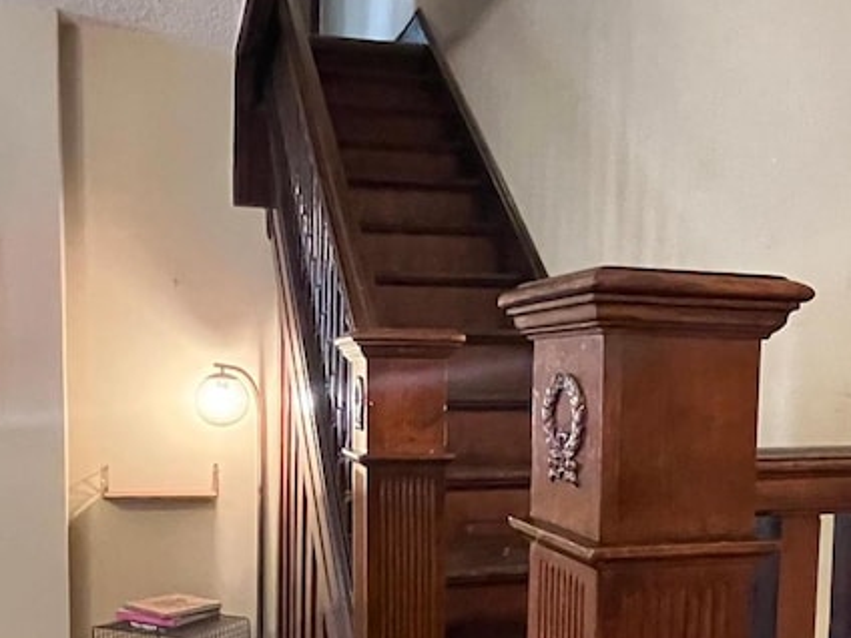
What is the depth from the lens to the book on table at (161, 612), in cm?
335.6
